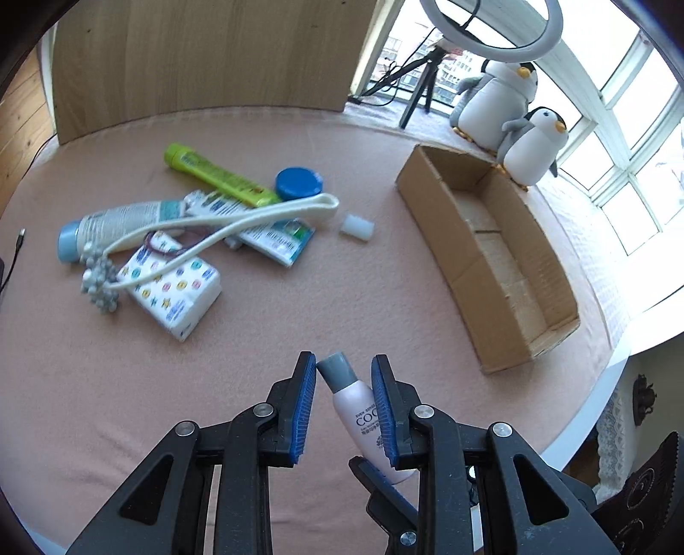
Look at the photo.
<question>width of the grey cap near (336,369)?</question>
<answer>14 mm wide.</answer>
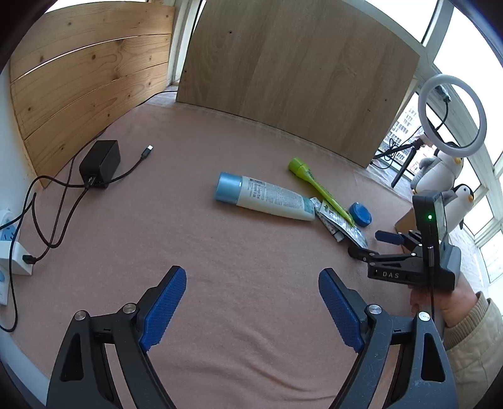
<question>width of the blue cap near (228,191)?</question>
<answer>29 mm wide.</answer>
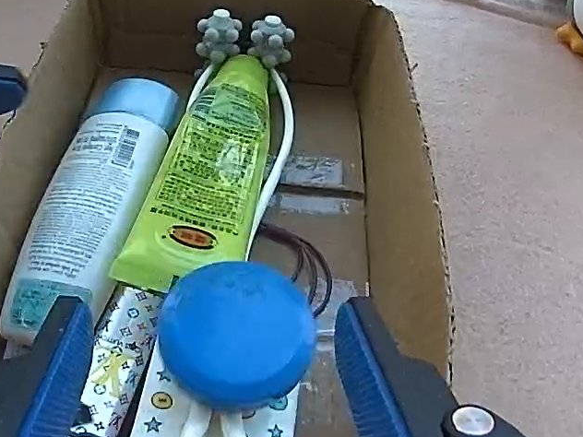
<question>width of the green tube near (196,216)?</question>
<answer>42 mm wide.</answer>
